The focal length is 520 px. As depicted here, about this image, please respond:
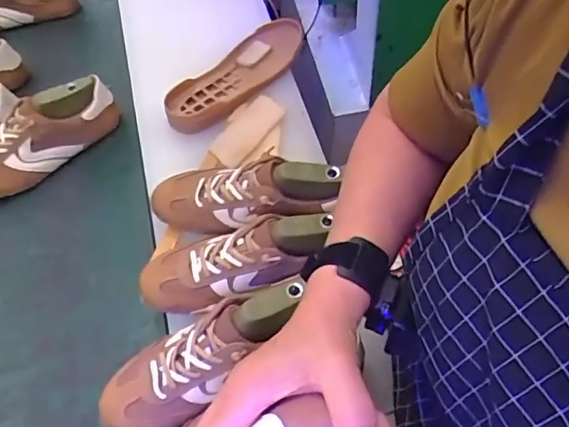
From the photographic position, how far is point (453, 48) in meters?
0.322

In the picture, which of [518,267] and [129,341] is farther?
[129,341]

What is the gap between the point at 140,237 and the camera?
73.6 centimetres

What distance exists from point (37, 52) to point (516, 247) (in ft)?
3.260

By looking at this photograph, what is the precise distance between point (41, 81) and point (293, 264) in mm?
712

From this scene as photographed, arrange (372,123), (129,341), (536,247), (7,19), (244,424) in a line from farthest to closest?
(7,19) → (129,341) → (372,123) → (244,424) → (536,247)

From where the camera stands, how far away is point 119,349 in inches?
25.65

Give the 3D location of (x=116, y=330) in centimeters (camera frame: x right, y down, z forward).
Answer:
(-21.4, 14.9, 66.6)

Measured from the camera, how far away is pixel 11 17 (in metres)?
1.001

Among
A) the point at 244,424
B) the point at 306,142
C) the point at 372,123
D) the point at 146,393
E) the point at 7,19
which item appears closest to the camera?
the point at 244,424

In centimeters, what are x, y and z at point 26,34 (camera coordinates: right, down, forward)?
(-48.7, -33.7, 98.8)

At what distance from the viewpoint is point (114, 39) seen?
3.642ft

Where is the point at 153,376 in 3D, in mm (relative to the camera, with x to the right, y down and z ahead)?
(-132, 165, 528)

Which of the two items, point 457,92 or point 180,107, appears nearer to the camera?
point 457,92

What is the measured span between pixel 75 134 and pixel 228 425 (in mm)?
620

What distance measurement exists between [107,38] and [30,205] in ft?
1.558

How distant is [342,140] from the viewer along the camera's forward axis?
0.906 meters

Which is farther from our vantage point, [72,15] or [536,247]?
[72,15]

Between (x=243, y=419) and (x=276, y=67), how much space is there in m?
0.610

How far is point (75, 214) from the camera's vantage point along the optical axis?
76.1cm

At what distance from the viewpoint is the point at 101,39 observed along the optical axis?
3.570 feet

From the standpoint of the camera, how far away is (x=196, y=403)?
0.524m

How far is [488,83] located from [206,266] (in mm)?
375
